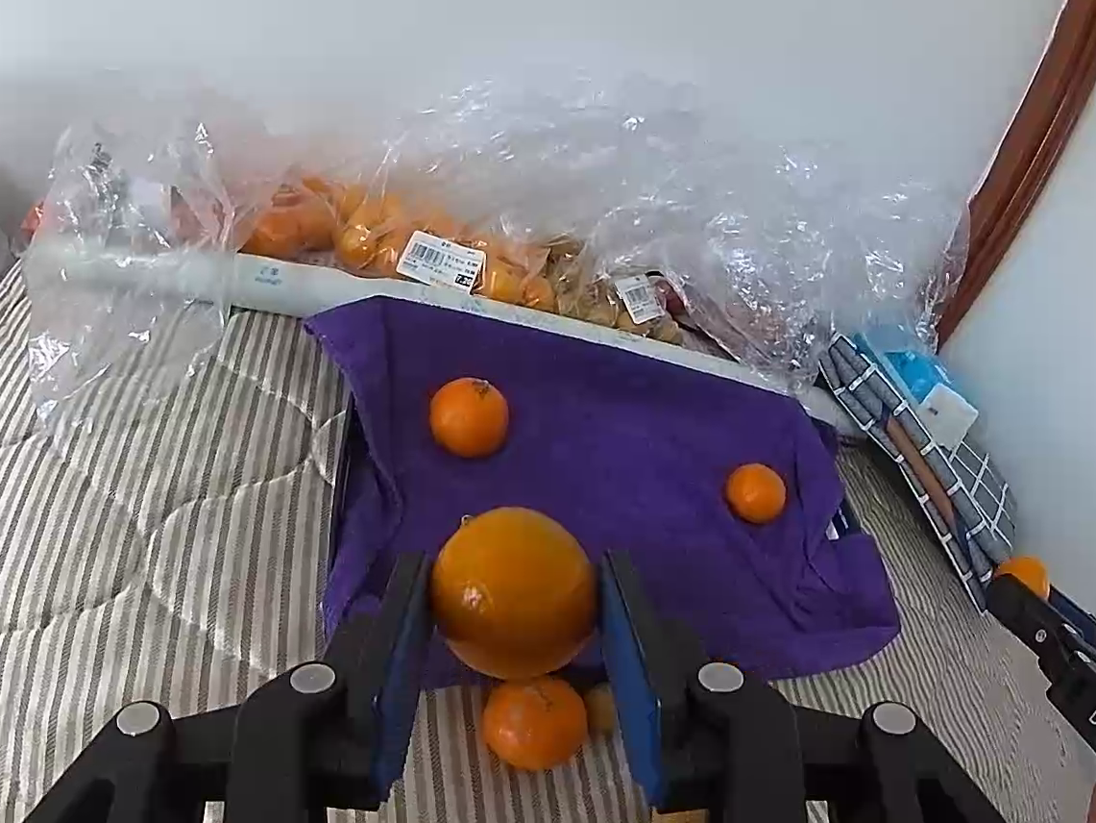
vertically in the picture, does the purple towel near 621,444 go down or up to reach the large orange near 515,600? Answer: Down
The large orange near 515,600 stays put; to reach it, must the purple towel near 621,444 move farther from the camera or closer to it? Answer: Closer
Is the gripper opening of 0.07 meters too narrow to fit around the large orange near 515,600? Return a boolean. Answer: False
